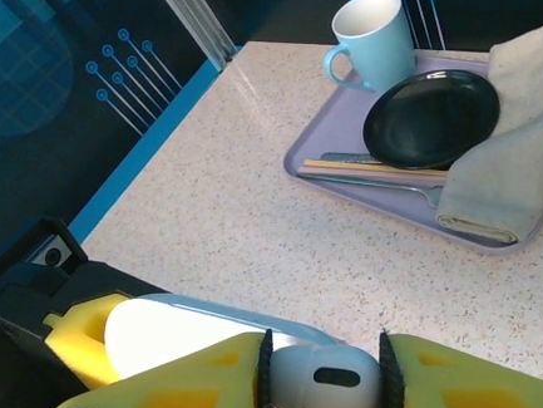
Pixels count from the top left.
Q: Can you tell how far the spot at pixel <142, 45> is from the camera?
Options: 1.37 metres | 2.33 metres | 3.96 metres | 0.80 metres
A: 0.80 metres
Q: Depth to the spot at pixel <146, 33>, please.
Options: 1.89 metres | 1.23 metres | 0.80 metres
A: 0.80 metres
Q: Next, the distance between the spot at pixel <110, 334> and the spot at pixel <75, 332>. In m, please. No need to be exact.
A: 0.02 metres
